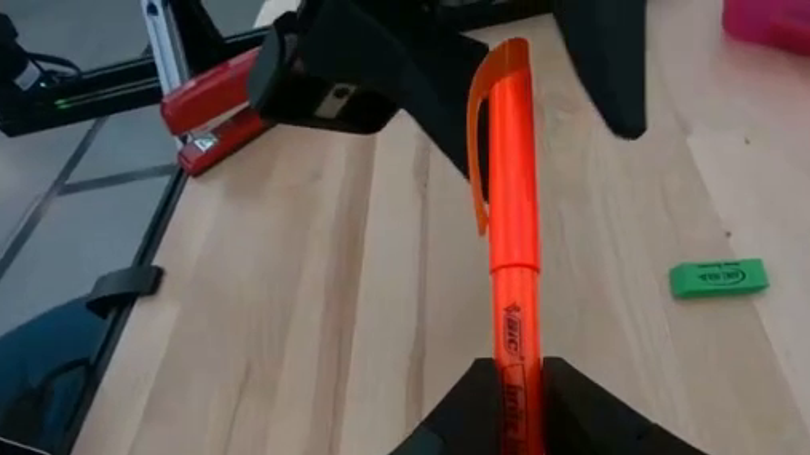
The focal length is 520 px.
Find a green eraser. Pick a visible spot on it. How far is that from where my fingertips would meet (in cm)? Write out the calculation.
Where the fingertips would meet: at (515, 378), depth ~ 10.9 cm
Green eraser: at (710, 278), depth ~ 28.8 cm
Forward = object depth - fingertip depth = 28.8 - 10.9 = 17.9 cm
Right of the fingertips ~ 12.6 cm
Down from the fingertips ~ -2.5 cm
Distance = sqrt(forward**2 + right**2 + down**2) = sqrt(17.9**2 + 12.6**2 + (-2.5)**2) = 22.0 cm
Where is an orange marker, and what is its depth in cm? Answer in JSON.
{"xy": [500, 85], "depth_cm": 12.6}
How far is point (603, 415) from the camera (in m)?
0.077
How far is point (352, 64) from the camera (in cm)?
15.2
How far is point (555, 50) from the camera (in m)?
0.457
